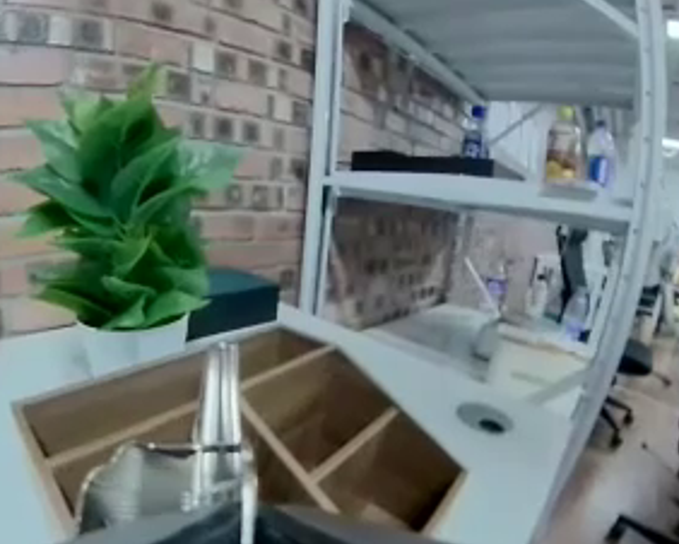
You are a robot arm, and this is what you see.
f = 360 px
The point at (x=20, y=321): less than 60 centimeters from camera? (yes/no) yes
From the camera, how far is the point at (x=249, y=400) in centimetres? roughly 18.4 centimeters
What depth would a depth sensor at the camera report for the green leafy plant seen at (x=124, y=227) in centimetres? roughly 24.1 centimeters
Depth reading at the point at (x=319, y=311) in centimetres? roughly 82.2 centimeters
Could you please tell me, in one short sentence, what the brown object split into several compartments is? It is a wooden organizer tray with dividers.
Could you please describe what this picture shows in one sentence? A gripper is held over a divided wooden tray on a white surface, with a potted plant, a brick-patterned wall and a metal shelving unit holding bottles nearby.
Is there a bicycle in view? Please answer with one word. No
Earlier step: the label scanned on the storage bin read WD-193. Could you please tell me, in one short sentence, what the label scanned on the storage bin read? The label read WD-193.
